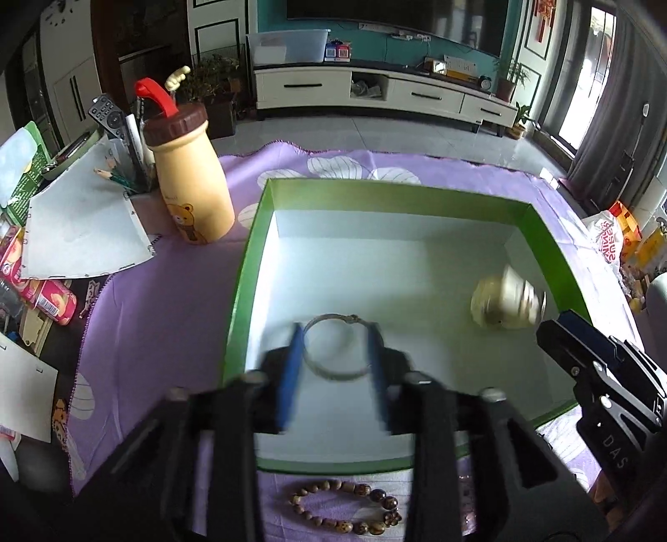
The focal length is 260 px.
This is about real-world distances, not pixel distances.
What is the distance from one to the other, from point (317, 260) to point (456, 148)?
1.62 m

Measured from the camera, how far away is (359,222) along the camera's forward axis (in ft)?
0.80

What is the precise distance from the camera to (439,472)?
3.9 cm

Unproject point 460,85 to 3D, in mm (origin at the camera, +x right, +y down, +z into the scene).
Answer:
(913, -1286, 1336)

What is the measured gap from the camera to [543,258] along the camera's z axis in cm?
19.7

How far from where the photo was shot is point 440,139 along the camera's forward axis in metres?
1.47

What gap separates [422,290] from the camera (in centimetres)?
22.8

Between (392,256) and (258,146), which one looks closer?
(392,256)

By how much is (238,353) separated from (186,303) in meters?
0.11

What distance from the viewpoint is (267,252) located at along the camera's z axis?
209mm

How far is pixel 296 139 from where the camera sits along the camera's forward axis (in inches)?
52.04

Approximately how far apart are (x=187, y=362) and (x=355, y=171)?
0.31m

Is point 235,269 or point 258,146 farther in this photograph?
point 258,146

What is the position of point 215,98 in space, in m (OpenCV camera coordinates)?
(-0.748, -1.050, 1.248)

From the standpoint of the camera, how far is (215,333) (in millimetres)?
192

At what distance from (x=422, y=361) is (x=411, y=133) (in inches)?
64.65

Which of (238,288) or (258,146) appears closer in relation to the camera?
(238,288)

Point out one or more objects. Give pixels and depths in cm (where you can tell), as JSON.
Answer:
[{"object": "green box", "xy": [538, 225], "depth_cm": 20.4}, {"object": "bead bracelet", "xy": [346, 507]}, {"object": "silver bangle", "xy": [336, 346]}]
